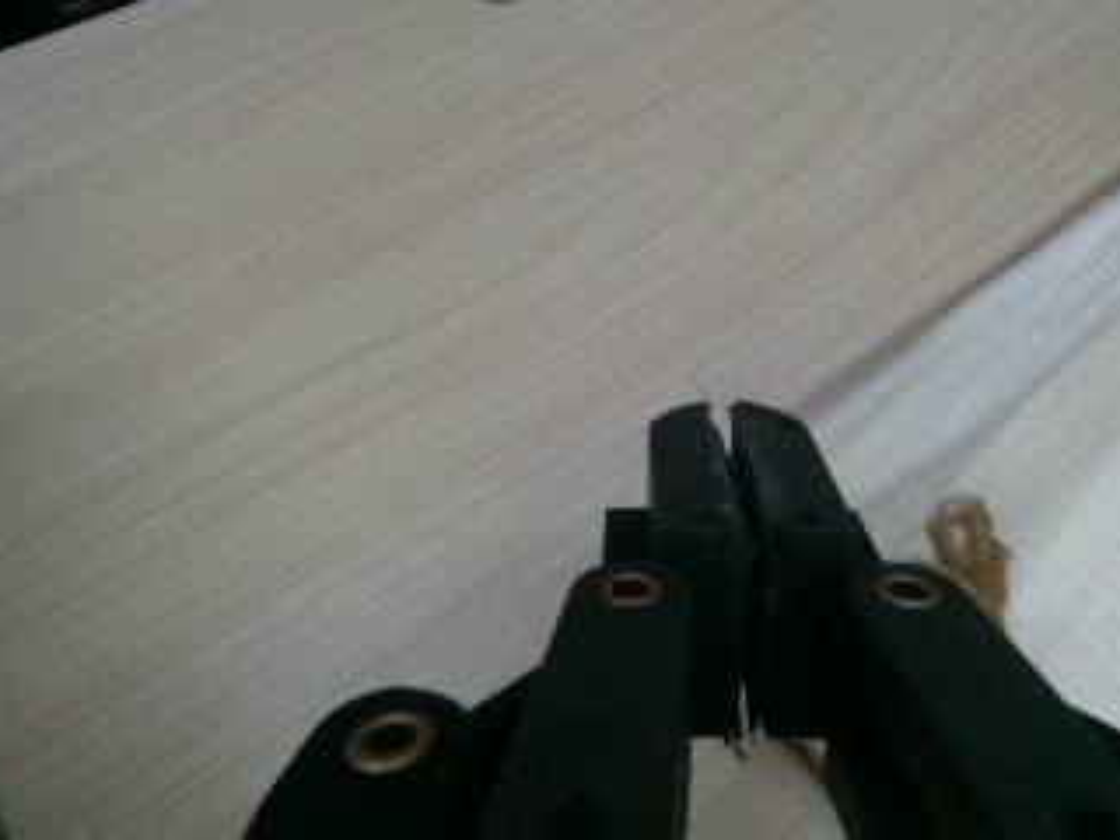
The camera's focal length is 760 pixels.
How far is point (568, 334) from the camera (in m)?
0.213
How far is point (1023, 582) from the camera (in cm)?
17.0
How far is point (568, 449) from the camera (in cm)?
19.3
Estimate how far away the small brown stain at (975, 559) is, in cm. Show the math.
Physical size ≈ 2.7 cm
Edge pixels: (945, 503), (1003, 611)
Size in the image = √((1003 − 945)² + (611 − 503)²) = 123 px
Distance from the camera = focal length × physical size ÷ size in the image = 760 × 2.7 ÷ 123 = 16.7 cm
